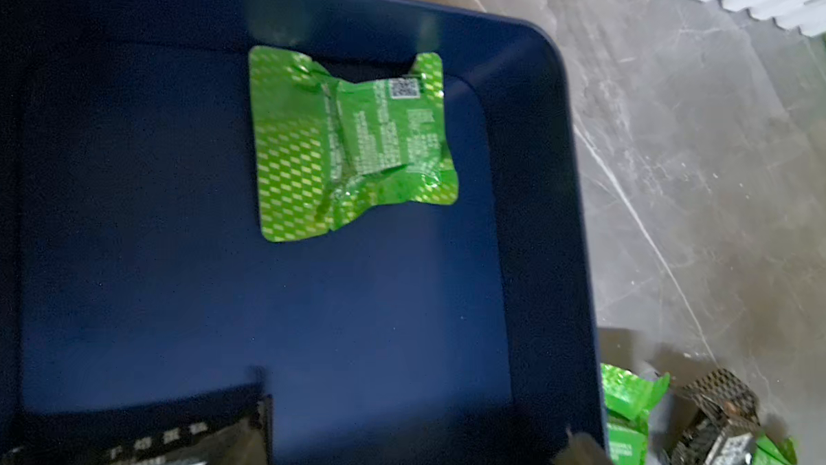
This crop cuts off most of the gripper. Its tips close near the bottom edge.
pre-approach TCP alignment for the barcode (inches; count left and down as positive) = -0.1, -1.5
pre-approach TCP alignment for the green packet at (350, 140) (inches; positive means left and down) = +0.8, -1.0
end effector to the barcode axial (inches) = 5.1
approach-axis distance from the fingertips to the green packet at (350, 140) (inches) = 4.3
